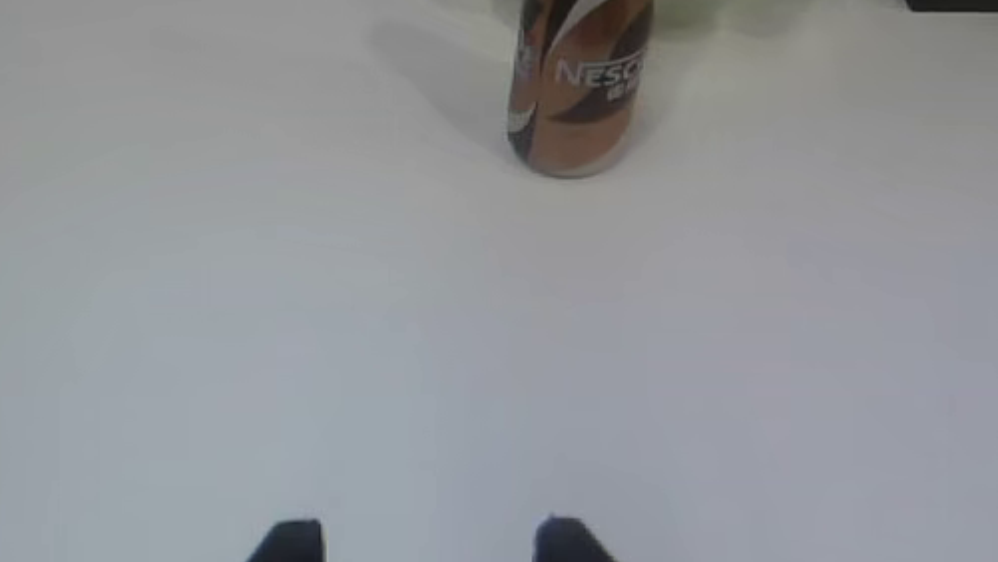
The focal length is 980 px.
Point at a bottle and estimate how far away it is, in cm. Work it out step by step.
Location: (588, 6)
Endpoints: (520, 18), (648, 38)
Size in the image = √((648 - 520)² + (38 - 18)²) = 130 px
Real size ≈ 5.9 cm
Depth = focal length · real size / size in the image = 980 · 5.9 / 130 = 44.5 cm
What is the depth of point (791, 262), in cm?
45.7
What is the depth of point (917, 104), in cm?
52.9
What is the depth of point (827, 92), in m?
0.533
